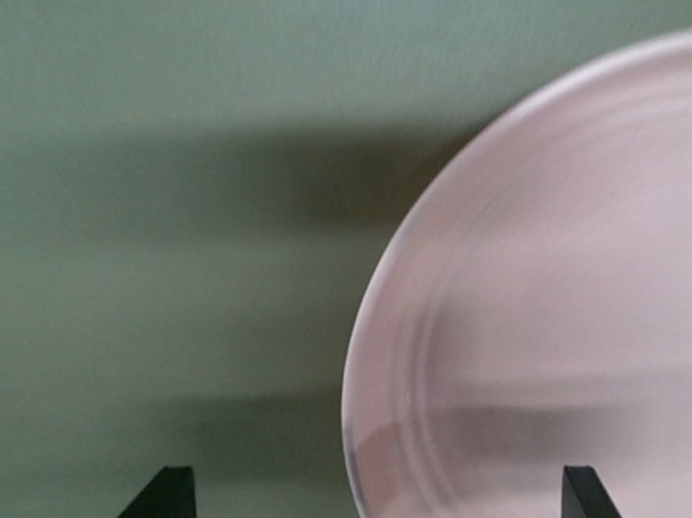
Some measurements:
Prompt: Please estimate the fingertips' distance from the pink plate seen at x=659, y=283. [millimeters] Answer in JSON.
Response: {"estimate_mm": 93}

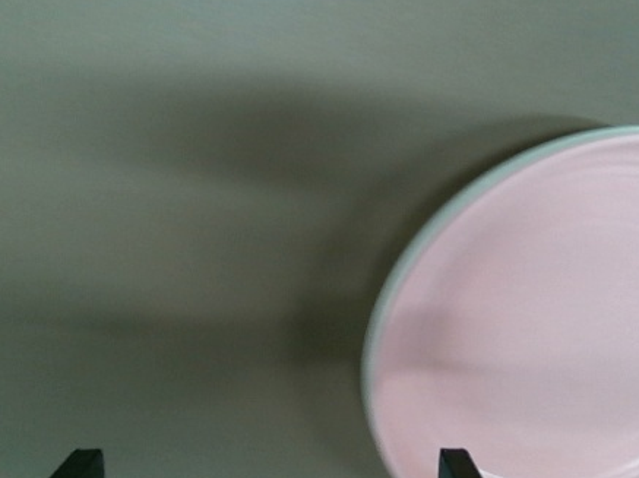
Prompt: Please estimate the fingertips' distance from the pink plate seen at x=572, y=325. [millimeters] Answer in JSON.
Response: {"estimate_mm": 159}

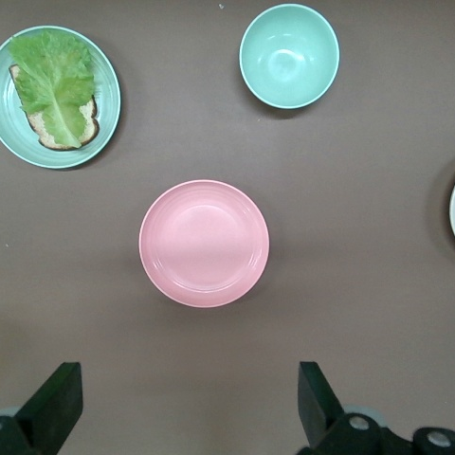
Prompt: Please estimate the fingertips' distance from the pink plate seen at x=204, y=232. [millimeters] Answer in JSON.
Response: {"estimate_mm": 420}

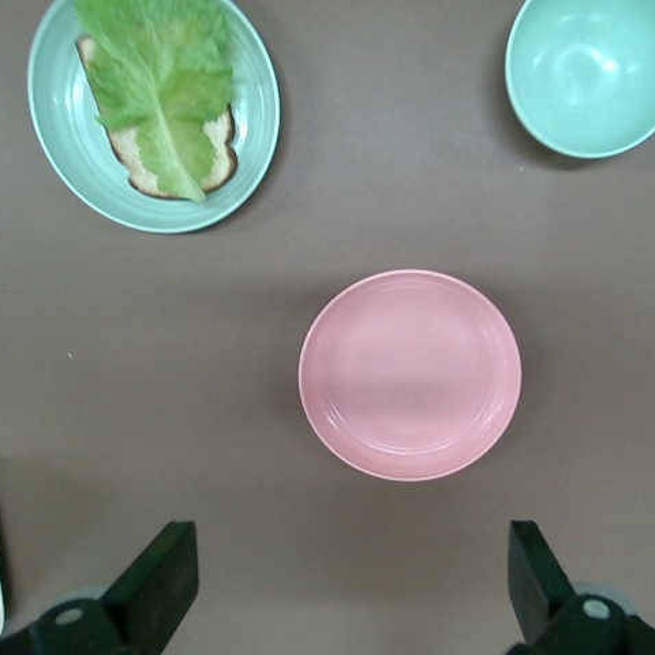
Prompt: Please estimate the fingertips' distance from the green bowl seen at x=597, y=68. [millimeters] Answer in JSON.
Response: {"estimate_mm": 417}

